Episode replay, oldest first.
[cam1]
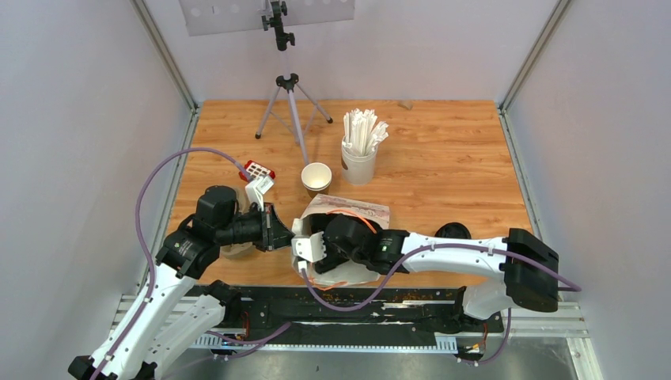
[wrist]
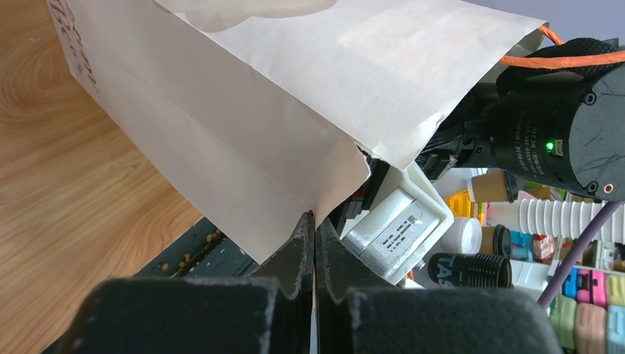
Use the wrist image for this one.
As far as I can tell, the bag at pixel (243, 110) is 14.4 centimetres from the camera.
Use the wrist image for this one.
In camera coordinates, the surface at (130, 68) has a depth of 18.8 centimetres.
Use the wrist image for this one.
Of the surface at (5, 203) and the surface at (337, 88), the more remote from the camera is the surface at (5, 203).
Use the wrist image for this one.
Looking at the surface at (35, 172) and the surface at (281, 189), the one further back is the surface at (35, 172).
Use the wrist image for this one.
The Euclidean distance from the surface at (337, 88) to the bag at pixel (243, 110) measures 4.6 centimetres.
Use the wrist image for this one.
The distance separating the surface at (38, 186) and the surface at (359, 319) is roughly 30.4 centimetres.
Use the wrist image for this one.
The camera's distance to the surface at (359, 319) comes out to 3.7 centimetres.
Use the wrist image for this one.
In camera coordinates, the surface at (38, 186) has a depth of 24.4 centimetres.
